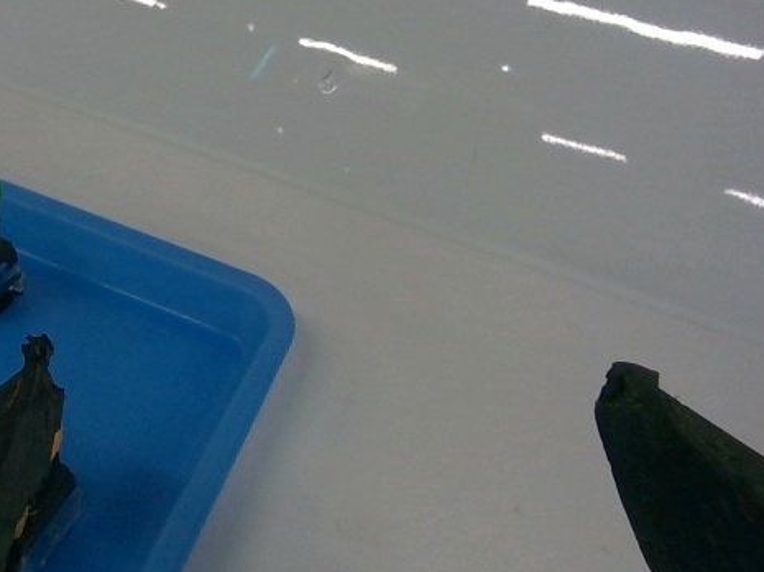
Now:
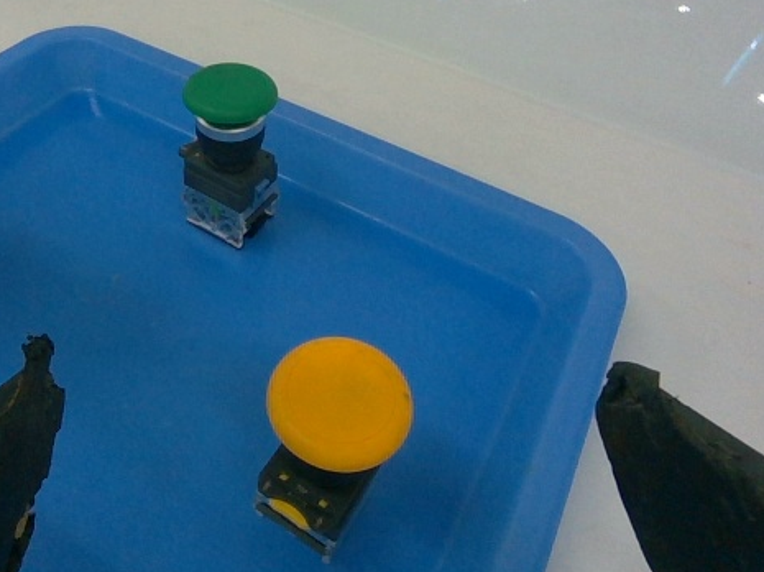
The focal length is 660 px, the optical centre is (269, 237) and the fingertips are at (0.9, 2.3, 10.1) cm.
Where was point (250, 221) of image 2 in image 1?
out of view
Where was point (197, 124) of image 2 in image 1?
out of view
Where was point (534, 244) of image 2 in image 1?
[233, 298]
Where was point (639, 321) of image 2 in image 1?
[325, 354]
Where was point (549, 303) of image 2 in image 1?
[246, 345]
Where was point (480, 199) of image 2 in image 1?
[189, 265]
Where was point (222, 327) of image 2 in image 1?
out of view
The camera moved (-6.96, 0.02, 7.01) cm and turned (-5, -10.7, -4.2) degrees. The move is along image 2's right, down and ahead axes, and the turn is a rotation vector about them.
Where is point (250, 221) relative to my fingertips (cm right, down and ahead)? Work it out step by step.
Same point in image 1: out of view, so can't triangulate
Depth by eye ≈ 29.2 cm
Right of the camera = (x − centre x) × depth ÷ focal length = (250 − 269) × 29.2 ÷ 660 = -0.8 cm
Down from the camera = (y − centre y) × depth ÷ focal length = (221 − 237) × 29.2 ÷ 660 = -0.7 cm
Offset = (right, down, depth) − fingertips = (-0.8, -0.7, 29.2) − (0.9, 2.3, 10.1) = (-1.7, -3.0, 19.1) cm
Between the fingers? no
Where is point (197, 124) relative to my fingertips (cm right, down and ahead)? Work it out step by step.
Same point in image 1: out of view, so can't triangulate
Depth by eye ≈ 26.3 cm
Right of the camera = (x − centre x) × depth ÷ focal length = (197 − 269) × 26.3 ÷ 660 = -2.9 cm
Down from the camera = (y − centre y) × depth ÷ focal length = (124 − 237) × 26.3 ÷ 660 = -4.5 cm
Offset = (right, down, depth) − fingertips = (-2.9, -4.5, 26.3) − (0.9, 2.3, 10.1) = (-3.8, -6.8, 16.2) cm
Between the fingers? no
